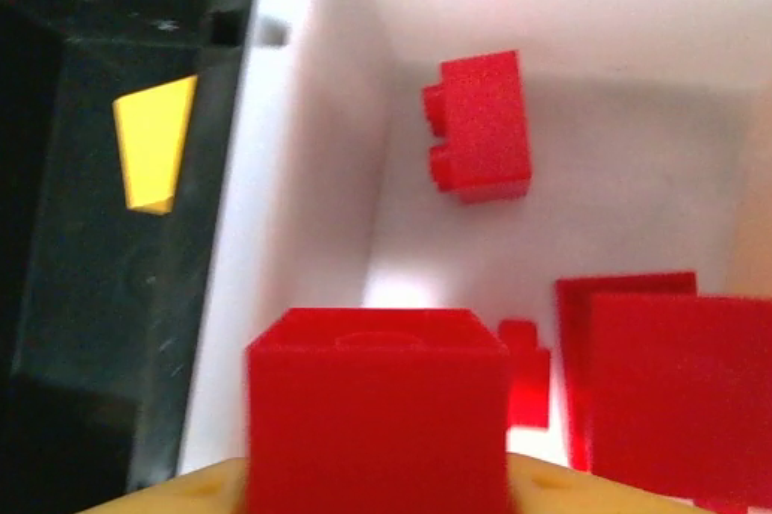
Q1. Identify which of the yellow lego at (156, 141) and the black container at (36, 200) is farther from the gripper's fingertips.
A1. The black container

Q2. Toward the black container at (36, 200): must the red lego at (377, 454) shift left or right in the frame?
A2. Left

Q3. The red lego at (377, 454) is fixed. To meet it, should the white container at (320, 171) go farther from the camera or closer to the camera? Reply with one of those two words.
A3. Closer

